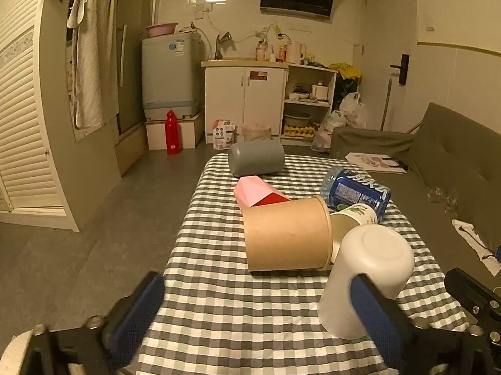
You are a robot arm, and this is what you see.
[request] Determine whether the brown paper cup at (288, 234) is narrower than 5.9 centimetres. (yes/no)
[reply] no
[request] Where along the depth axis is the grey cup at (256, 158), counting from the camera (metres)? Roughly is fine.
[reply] 0.43 metres
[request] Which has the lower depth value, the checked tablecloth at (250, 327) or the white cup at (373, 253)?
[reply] the white cup
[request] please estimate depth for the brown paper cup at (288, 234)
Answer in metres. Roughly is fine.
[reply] 0.22 metres
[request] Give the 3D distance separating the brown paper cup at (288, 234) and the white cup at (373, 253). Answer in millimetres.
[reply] 88 millimetres
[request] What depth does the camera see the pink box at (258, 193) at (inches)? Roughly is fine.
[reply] 12 inches
